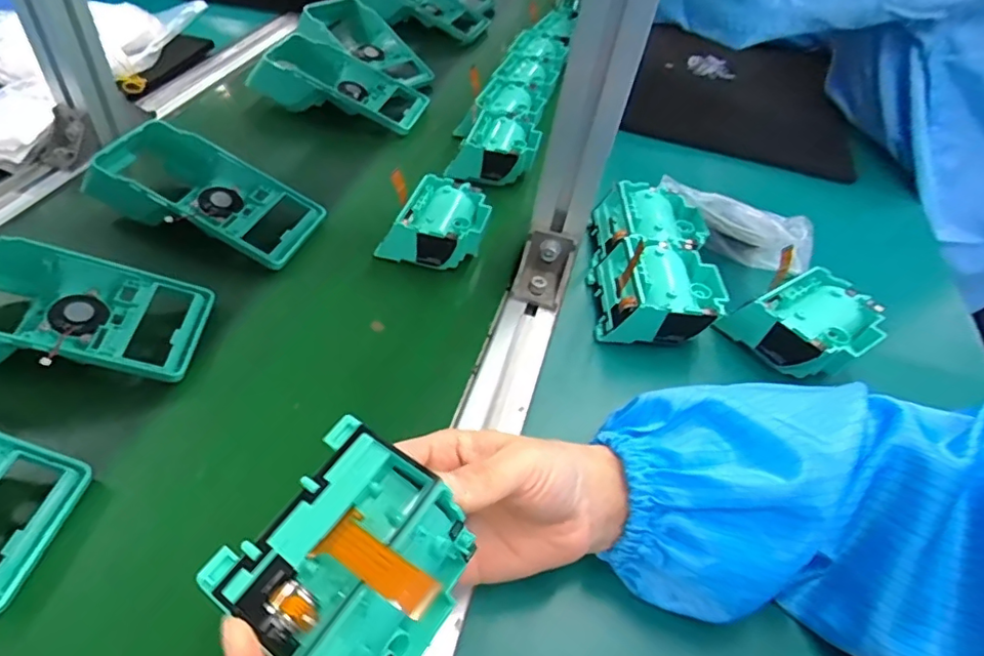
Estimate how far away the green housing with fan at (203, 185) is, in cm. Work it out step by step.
Edges: (99, 151), (310, 236)
True span ≈ 18.7 cm
Span in the image = sqrt((310 - 99)^2 + (236 - 151)^2) = 227 px
Focal length ≈ 570 px
Depth = focal length * true span / span in the image = 570 * 18.7 / 227 = 47.0 cm
